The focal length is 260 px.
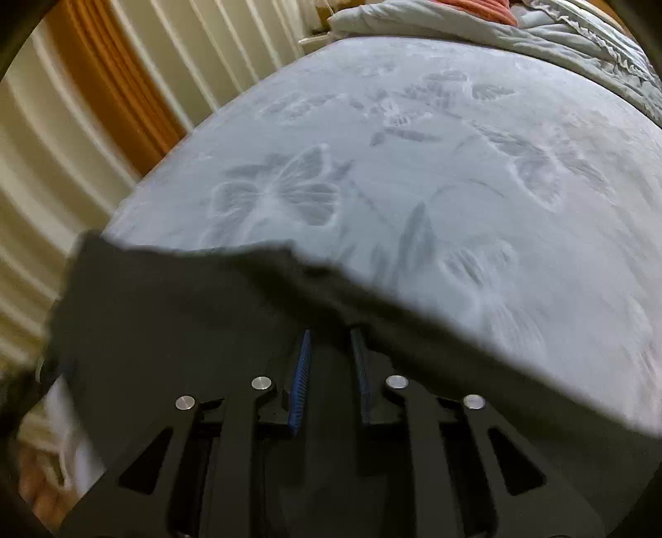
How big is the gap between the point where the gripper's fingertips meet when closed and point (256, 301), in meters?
0.05

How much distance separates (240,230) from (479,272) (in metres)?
0.16

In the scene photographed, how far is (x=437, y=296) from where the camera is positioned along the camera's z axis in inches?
4.49

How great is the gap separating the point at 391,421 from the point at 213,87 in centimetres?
138.6

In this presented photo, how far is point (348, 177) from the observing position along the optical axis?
6.91 inches

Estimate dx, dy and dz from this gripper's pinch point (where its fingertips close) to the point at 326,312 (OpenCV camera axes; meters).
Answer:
(-0.004, -0.016, -0.005)

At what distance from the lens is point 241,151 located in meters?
0.25

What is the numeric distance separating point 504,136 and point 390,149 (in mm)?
113

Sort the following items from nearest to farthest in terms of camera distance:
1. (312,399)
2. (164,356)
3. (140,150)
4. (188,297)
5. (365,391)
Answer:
(365,391) → (312,399) → (164,356) → (188,297) → (140,150)

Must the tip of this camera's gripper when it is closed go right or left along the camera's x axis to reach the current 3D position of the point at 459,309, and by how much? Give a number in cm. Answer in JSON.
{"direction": "right", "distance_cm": 5.8}

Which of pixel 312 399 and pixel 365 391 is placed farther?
pixel 312 399

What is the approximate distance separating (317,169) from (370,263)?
9.9 centimetres

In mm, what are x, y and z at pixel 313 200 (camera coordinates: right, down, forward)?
(-12, -48, 171)

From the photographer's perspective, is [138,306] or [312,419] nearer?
[312,419]

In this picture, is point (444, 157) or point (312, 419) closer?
point (312, 419)

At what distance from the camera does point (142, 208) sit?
267mm

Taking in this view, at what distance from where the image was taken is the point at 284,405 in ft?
0.23

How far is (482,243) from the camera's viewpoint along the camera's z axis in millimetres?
121

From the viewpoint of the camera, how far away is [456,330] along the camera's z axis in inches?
4.05

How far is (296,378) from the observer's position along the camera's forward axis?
3.31 inches

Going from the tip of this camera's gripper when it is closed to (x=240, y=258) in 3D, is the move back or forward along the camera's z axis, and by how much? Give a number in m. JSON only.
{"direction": "forward", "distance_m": 0.028}

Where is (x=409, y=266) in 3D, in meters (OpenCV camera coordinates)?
(0.040, -0.002, 0.126)

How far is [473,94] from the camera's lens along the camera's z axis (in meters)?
0.22

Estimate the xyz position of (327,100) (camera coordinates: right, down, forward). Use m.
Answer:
(-0.006, -0.220, 0.277)

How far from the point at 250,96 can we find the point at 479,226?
19.64 inches

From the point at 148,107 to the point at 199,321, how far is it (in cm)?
110.9

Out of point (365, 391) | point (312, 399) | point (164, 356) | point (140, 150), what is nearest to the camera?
point (365, 391)
